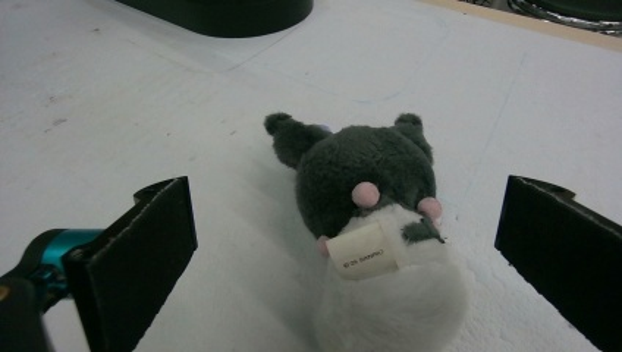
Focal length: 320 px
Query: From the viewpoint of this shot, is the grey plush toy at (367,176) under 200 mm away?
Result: Yes.
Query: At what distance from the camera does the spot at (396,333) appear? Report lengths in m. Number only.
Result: 0.096
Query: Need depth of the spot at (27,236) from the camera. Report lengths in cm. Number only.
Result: 16.6
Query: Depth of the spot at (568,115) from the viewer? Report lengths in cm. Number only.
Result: 22.9
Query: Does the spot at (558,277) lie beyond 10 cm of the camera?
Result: No.
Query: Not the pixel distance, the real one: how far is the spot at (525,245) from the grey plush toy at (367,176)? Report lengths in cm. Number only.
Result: 5.6
